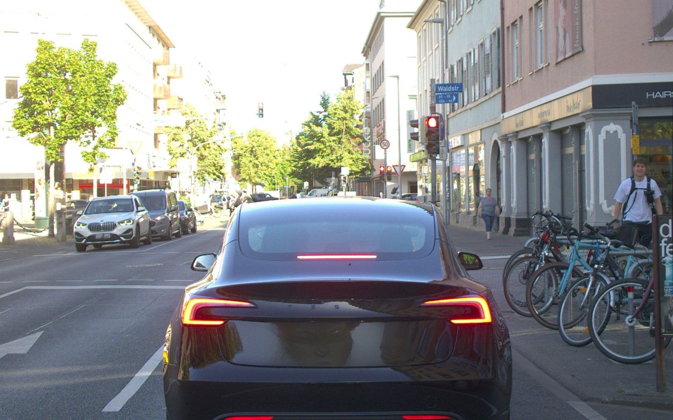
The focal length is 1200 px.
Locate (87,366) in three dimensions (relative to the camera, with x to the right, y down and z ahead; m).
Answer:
(-2.16, 1.40, 10.49)

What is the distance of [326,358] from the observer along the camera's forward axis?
5713 mm

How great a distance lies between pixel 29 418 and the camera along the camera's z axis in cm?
808

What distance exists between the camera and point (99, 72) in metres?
44.8

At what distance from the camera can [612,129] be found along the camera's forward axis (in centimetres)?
2713

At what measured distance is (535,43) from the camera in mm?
35902

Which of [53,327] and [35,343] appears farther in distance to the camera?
[53,327]

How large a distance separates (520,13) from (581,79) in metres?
8.94

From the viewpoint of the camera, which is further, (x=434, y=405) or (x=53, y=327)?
(x=53, y=327)

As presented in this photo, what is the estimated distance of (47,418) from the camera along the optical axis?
8133mm

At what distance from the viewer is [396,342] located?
562cm

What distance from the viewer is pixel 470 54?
1986 inches

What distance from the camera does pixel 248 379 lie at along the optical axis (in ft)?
18.7

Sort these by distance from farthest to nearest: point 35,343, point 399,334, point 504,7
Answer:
point 504,7
point 35,343
point 399,334

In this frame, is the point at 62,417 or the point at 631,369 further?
the point at 631,369

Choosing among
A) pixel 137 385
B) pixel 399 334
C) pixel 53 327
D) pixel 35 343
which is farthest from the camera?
pixel 53 327

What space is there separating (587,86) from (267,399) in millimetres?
24247

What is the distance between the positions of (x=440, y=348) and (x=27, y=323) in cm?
941

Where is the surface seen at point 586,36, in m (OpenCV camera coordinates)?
(6.06, -4.04, 28.78)

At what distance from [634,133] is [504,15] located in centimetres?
1556

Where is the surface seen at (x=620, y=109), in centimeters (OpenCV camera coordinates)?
(645, -216, 2700)

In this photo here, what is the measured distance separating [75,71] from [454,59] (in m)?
19.3

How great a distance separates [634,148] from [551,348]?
16608 millimetres
